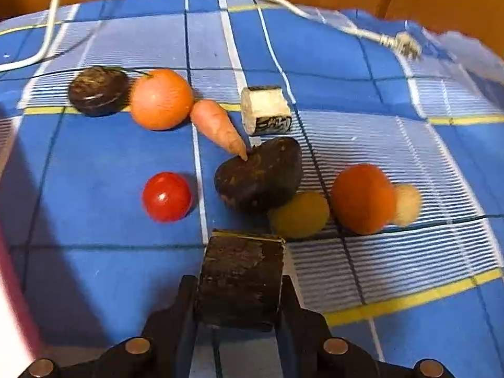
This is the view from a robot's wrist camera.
Suppose someone rolled the dark round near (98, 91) directly at the carrot. Would it head toward the right or left of the photo?
Right
If a box is put right beside the carrot on its right-hand side in the picture, is it horizontally closer to the dark round than the carrot is?
No
